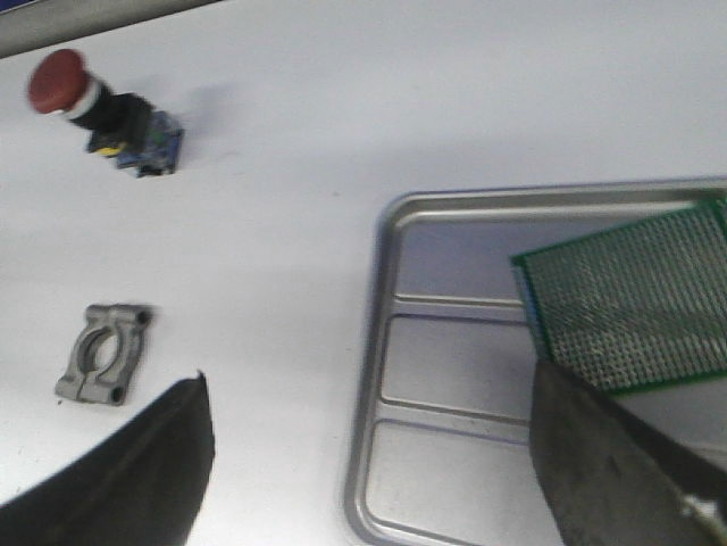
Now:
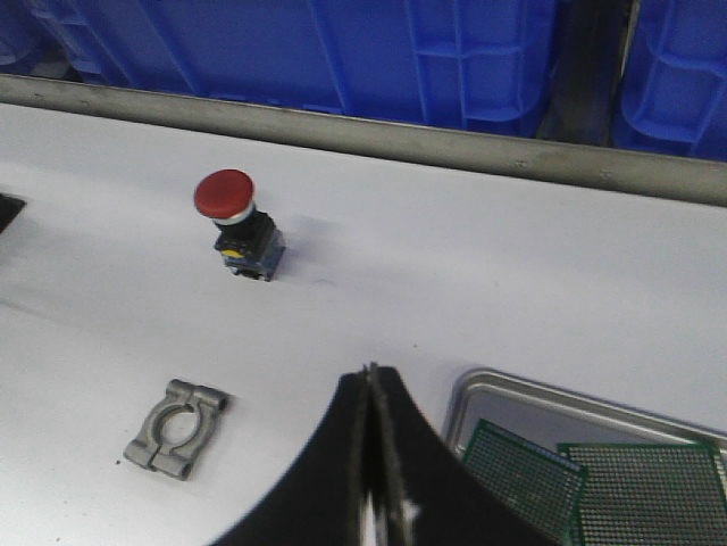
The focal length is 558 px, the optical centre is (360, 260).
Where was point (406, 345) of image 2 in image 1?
[326, 196]
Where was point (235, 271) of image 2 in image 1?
[137, 173]
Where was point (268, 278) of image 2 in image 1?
[171, 169]
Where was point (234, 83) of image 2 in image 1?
out of view
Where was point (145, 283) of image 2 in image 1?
[57, 215]
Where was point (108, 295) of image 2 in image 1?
[26, 238]
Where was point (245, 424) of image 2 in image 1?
[172, 333]
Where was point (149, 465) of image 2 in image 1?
[79, 398]
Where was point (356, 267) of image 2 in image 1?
[261, 126]
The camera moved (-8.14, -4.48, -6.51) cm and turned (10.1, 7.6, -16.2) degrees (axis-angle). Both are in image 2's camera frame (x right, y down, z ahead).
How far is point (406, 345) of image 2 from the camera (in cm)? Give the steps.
Same point in image 1: (326, 196)
Lens distortion: small
Corrected for the turn = (326, 196) rotated by (-10.1, -7.6, 16.2) degrees = (258, 276)
Disparity in x = 258 − 406 = -148 px
Pixels from centre = 258 − 360 = -102 px
Depth = (focal length × move right − pixels from centre × move ahead) / disparity = (558 × (-8.14) − (-102) × (-6.51)) / (-148) = (-4542.12 − 664.02) / (-148) = -5206.14 / (-148) = 35.2 cm
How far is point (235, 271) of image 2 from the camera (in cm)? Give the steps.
Same point in image 1: (137, 173)
Lens distortion: small
Corrected for the turn = (137, 173) rotated by (-10.1, -7.6, 16.2) degrees = (74, 197)
Disparity in x = 74 − 235 = -161 px
Pixels from centre = 74 − 360 = -286 px
Depth = (focal length × move right − pixels from centre × move ahead) / disparity = (558 × (-8.14) − (-286) × (-6.51)) / (-161) = (-4542.12 − 1861.86) / (-161) = -6403.98 / (-161) = 39.8 cm
